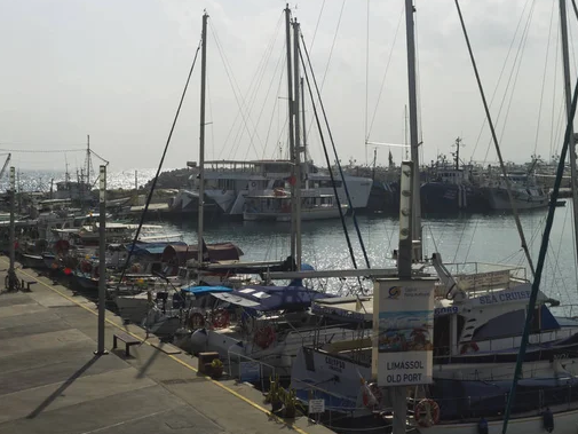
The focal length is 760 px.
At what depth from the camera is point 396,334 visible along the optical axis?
9964 millimetres

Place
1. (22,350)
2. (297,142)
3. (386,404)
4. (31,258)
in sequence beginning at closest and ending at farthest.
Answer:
(386,404) → (22,350) → (297,142) → (31,258)

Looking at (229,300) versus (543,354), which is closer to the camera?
(543,354)

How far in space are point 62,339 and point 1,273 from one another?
17.8 m

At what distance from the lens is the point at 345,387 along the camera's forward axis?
62.9 ft

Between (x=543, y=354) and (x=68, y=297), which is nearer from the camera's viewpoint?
(x=543, y=354)

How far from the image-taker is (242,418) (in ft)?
51.2

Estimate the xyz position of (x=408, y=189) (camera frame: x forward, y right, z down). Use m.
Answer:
(9.97, 1.57, -0.36)

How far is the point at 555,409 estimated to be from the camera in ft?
61.9

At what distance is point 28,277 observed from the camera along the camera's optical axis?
37851 mm

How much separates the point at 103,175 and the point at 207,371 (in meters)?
5.90

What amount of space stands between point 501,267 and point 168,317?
1214 centimetres

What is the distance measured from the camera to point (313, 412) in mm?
15680

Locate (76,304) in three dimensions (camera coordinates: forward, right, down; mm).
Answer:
(30093, -8389, 3428)

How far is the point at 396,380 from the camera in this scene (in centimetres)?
998

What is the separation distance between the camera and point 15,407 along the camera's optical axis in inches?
647

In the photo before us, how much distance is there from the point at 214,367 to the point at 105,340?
5.45 metres

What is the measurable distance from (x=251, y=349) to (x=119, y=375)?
4.86 meters

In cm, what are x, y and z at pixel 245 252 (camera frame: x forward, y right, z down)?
(6965, -398, 325)

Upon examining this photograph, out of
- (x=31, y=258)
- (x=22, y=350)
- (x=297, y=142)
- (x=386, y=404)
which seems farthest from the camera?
(x=31, y=258)

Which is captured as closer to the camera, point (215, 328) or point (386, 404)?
point (386, 404)

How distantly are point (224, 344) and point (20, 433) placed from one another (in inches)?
381

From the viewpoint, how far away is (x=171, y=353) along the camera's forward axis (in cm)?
2159
